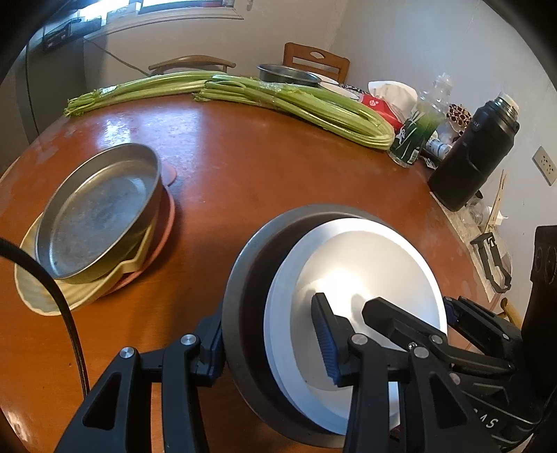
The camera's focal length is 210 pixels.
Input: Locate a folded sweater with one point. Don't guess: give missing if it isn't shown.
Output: missing
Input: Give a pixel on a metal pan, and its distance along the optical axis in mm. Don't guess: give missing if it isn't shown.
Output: column 101, row 208, 134 mm
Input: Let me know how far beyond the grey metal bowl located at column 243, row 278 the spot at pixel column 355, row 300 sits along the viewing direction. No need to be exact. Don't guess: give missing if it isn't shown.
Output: 36 mm
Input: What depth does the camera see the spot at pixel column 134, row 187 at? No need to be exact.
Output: 146 mm
